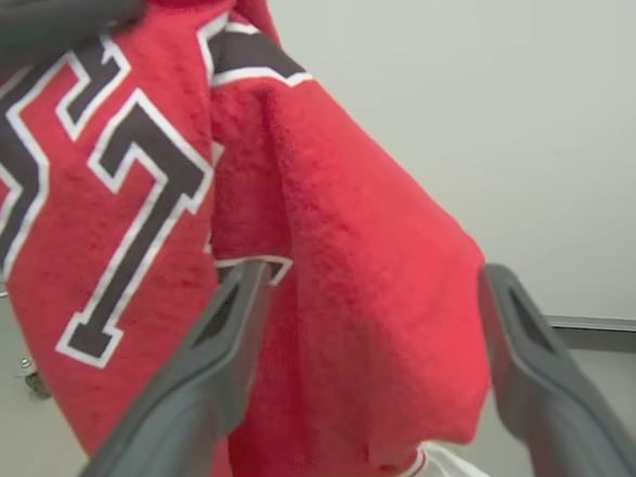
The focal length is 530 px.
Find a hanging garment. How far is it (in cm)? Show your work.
Location: (348, 297)
Endpoints: (13, 310), (393, 160)
Apparent span = √((393 - 13)² + (310 - 160)²) = 409 px
Actual span ≈ 9.3 cm
Depth = focal length × actual span / apparent span = 530 × 9.3 / 409 = 12.1 cm
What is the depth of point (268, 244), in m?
0.125
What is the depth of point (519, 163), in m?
0.667
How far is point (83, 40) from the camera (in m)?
0.112
